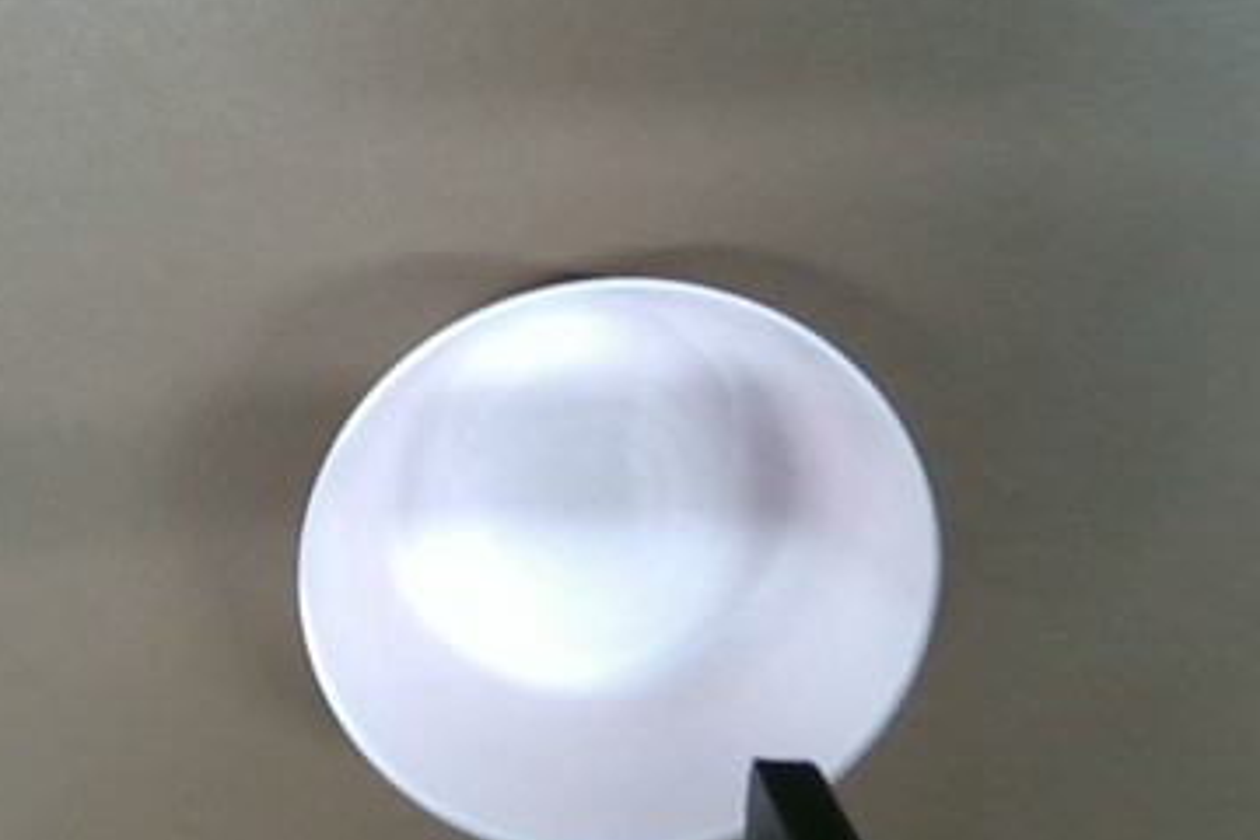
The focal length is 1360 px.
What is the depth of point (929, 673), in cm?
30.4
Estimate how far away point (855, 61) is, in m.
0.272
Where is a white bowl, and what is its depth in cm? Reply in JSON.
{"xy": [621, 533], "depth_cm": 29.5}
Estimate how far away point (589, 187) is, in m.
0.279
